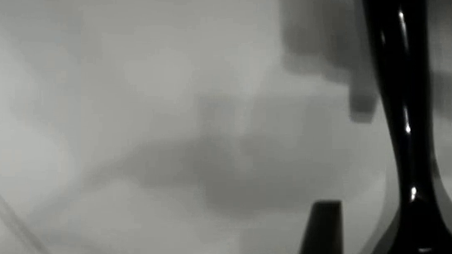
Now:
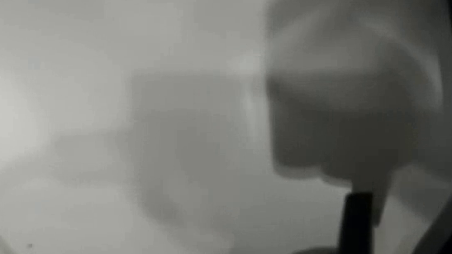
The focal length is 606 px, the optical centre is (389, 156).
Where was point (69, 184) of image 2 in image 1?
[101, 213]
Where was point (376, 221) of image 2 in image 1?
[340, 232]
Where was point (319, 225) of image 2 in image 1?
[294, 238]
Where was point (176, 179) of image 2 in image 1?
[182, 206]
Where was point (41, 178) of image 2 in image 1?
[80, 208]
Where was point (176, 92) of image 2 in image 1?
[179, 140]
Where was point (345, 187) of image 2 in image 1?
[313, 208]
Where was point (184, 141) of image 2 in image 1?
[187, 177]
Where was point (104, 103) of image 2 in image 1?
[126, 150]
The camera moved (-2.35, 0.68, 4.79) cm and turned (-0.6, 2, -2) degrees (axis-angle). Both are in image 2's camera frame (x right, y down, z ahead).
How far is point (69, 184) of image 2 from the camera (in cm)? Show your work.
In image 1: (101, 213)
Lens distortion: small
Without the rotation = (101, 213) rotated by (0.6, -2, 2) degrees = (73, 197)
Disparity in y = 197 - 184 = 13 px
Pixels from centre = 197 - 156 = 41 px
Depth = (focal length * move down - pixels from centre * move ahead) / disparity = (606 * 0.68 - 41 * 4.79) / 13 = (412.08 - 196.39) / 13 = 215.69 / 13 = 16.6 cm
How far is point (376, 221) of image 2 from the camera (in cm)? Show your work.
In image 1: (340, 232)
Lens distortion: small
Without the rotation = (340, 232) rotated by (0.6, -2, 2) degrees = (316, 224)
Disparity in x = 316 - 376 = -60 px
Pixels from centre = 316 - 389 = -73 px
Depth = (focal length * move right - pixels from centre * move ahead) / disparity = (606 * (-2.35) - (-73) * 4.79) / (-60) = (-1424.1 - (-349.67)) / (-60) = -1074.43 / (-60) = 17.9 cm
